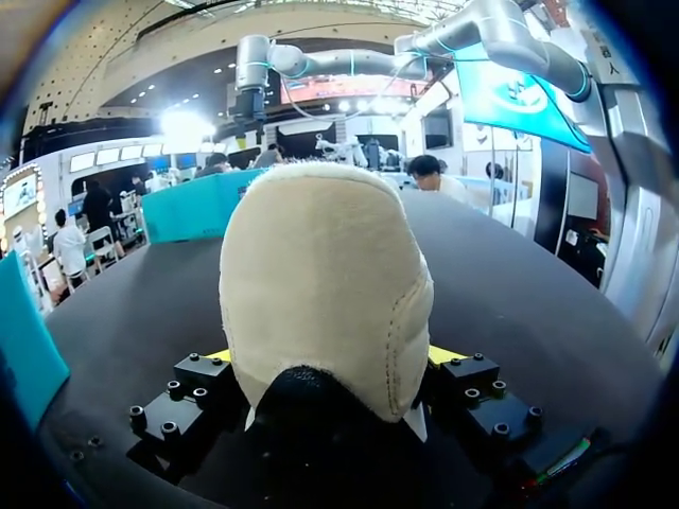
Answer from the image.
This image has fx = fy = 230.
Q: The surface at (279, 126) — depth? Reply in plain English.
A: The surface at (279, 126) sits about 5.37 m away.
Q: What distance is the surface at (215, 375) from the camera at? Reply in plain English.
A: About 0.06 m.
Q: Looking at this photo, what's the depth of the surface at (483, 258)? Reply in plain English.
A: 0.28 m from the camera.
Q: Seen from the camera, which is farther off, the surface at (211, 91) or the surface at (457, 227)? Reply in plain English.
A: Farther: the surface at (211, 91)
